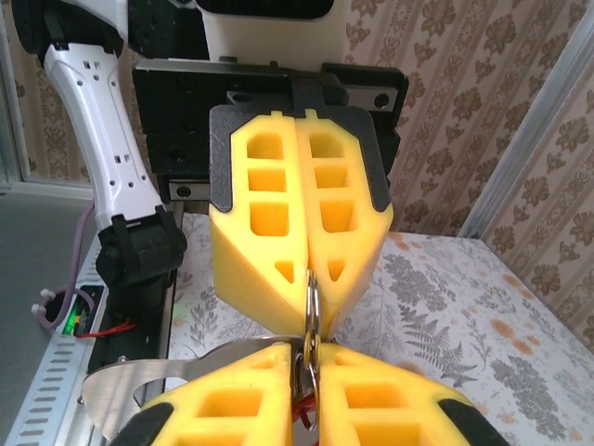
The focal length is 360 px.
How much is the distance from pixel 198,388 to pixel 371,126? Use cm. About 9.1 centimetres, straight-line.
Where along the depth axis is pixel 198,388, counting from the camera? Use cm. 6.8 centimetres from the camera.
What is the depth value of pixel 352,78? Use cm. Pixel 352,78 sits about 14.1 centimetres away.
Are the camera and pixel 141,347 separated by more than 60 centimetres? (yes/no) no
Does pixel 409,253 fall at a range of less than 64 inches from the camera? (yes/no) yes
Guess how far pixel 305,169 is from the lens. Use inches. I'd estimate 4.1 inches.
